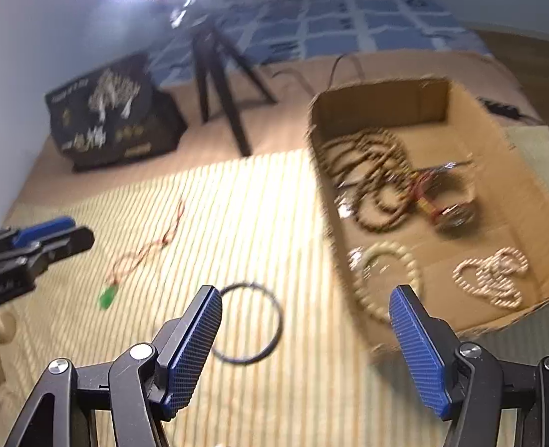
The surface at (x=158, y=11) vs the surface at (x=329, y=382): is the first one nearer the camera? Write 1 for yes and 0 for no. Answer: 0
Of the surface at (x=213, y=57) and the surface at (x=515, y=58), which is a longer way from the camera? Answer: the surface at (x=515, y=58)
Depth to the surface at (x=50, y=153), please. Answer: 555 mm
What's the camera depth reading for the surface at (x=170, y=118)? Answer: 407 mm
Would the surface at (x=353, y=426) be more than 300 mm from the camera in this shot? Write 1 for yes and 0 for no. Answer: 0
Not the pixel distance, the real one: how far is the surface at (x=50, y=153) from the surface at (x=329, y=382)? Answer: 714 mm
